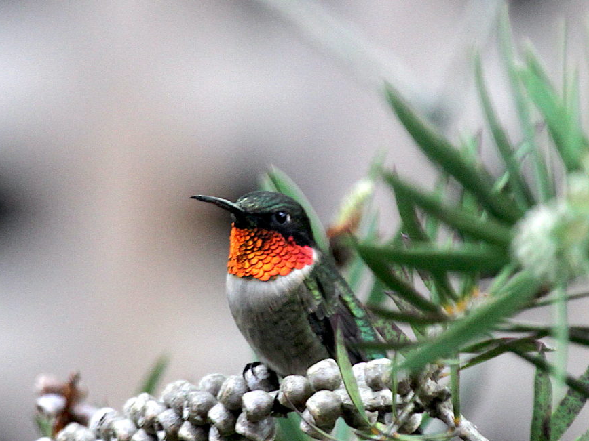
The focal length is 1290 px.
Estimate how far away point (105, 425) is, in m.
0.361
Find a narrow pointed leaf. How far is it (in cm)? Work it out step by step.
Position in the image: (522, 108)
Edges: (503, 5), (546, 200)
Span in the image = √((546 − 503)² + (200 − 5)²) = 200 px
Actual span ≈ 4.4 cm
Depth = focal length × actual span ÷ span in the image = 1290 × 4.4 ÷ 200 = 28.4 cm
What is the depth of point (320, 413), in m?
0.323
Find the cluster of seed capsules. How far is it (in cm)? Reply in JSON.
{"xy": [185, 435], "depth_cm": 34.5}
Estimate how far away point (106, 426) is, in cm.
36.0
